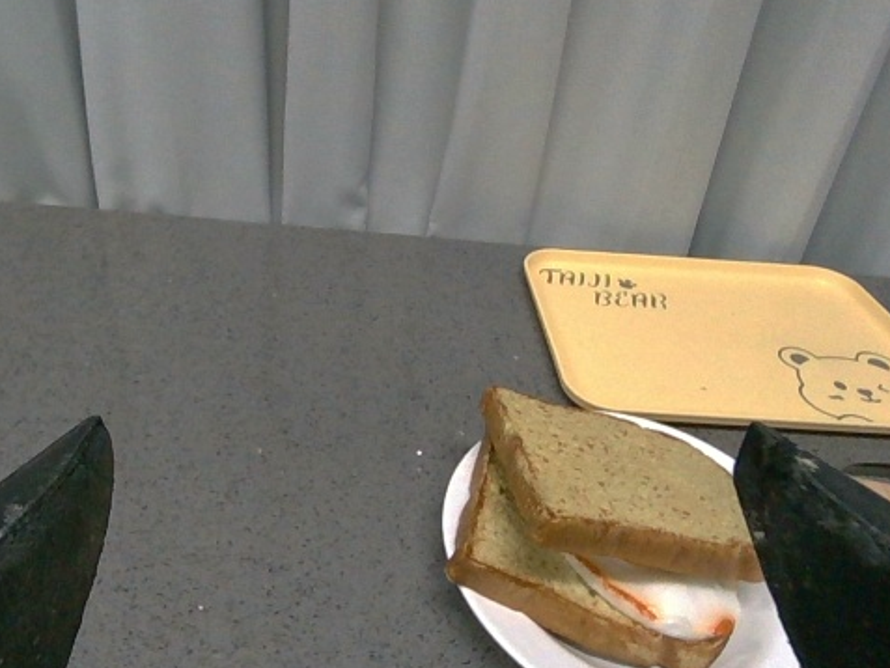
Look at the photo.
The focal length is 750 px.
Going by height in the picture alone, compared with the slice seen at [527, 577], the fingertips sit higher.
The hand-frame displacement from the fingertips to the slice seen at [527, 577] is 7.5 centimeters right, 22.1 centimeters down and 16.3 centimeters forward.
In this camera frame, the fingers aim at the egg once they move down.
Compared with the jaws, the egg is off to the right.
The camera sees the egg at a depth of 35.1 centimeters.
